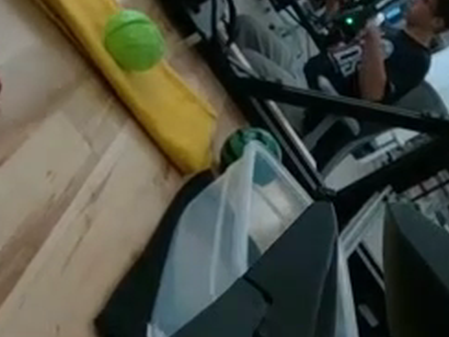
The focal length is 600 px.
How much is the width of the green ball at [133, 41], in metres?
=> ~0.052 metres
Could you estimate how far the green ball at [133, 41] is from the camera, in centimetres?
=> ~49.3 centimetres
